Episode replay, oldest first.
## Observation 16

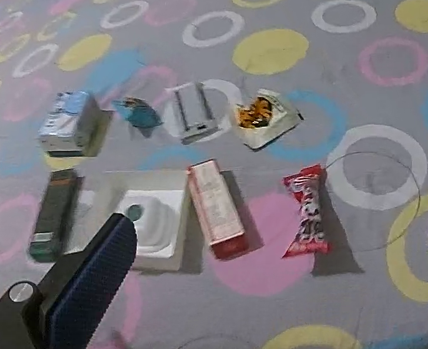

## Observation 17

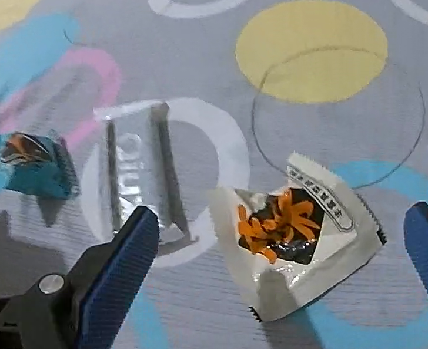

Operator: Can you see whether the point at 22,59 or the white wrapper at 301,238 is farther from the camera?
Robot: the point at 22,59
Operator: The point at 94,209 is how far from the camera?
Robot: around 0.207 metres
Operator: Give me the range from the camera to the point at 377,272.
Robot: around 0.162 metres
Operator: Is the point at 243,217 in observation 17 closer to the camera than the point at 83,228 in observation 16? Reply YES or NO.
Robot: YES
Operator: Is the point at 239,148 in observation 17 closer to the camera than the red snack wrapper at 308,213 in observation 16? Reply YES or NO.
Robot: YES
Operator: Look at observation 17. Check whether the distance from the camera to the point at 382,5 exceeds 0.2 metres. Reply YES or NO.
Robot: YES
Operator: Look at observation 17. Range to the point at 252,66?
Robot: around 0.237 metres
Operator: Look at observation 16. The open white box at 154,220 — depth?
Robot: around 0.342 metres
